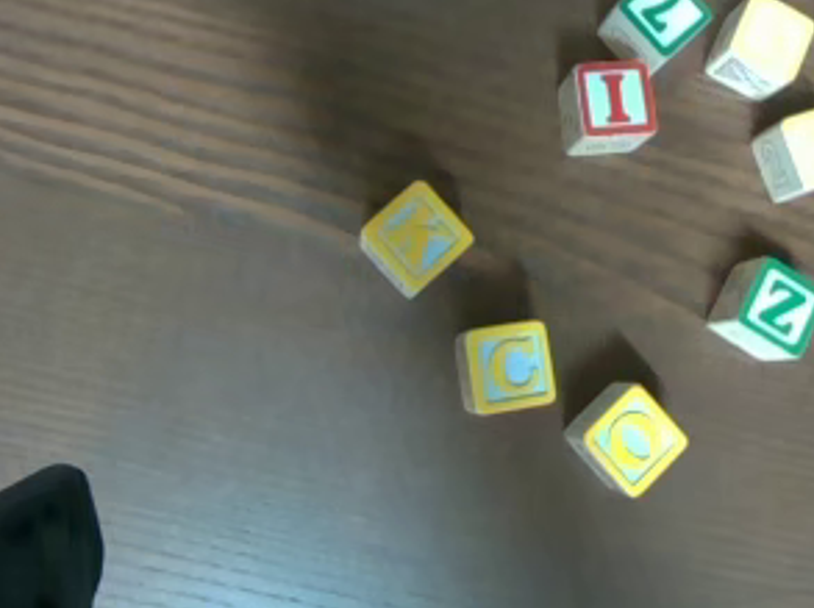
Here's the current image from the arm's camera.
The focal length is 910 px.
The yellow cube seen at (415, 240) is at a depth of 12.8in.
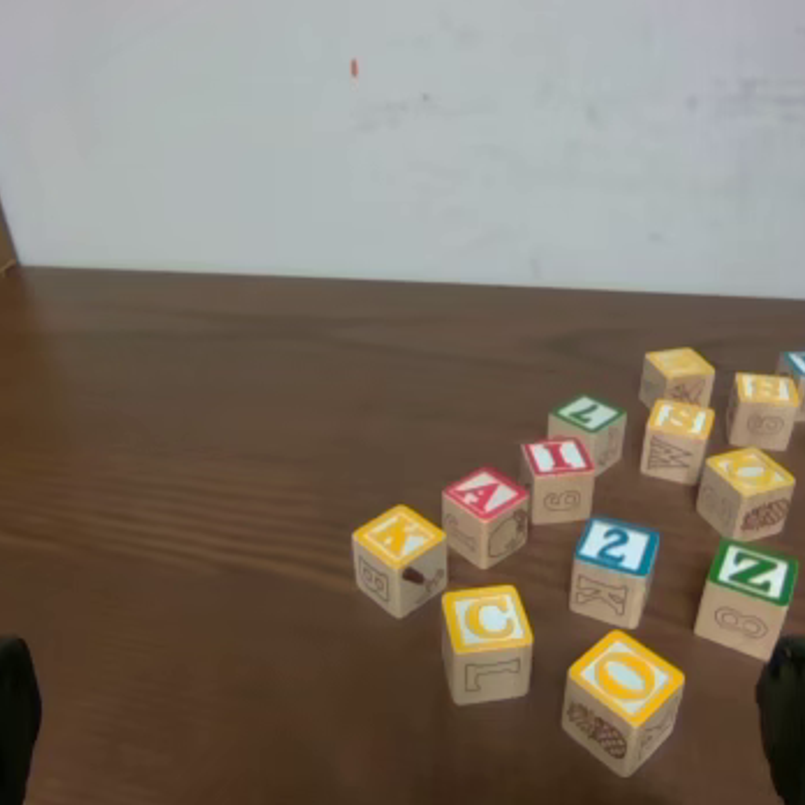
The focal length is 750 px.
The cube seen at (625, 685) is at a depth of 9.9in.
